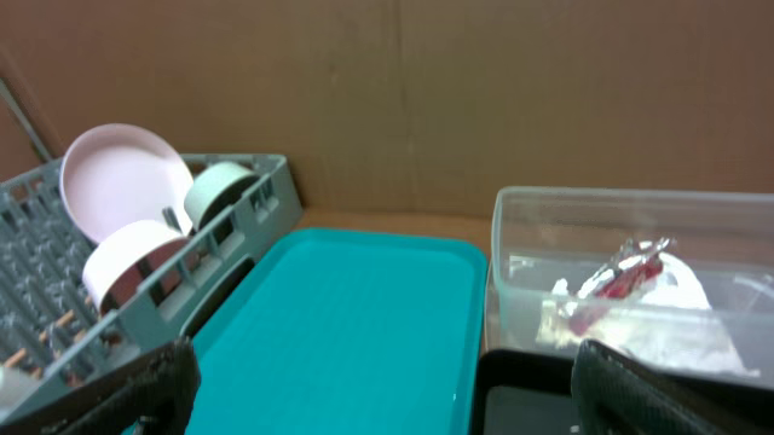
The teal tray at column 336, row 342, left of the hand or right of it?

It's left for the teal tray at column 336, row 342.

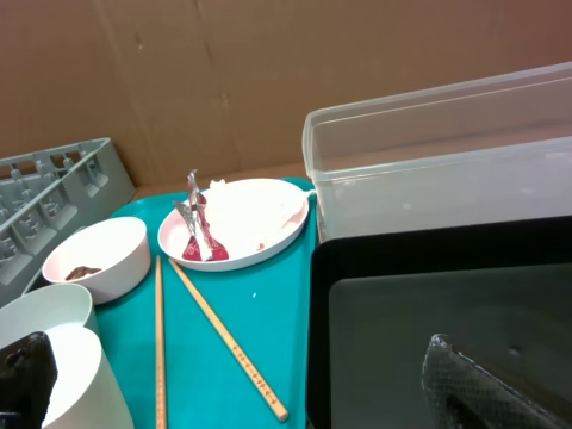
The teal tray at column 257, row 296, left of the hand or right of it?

It's right for the teal tray at column 257, row 296.

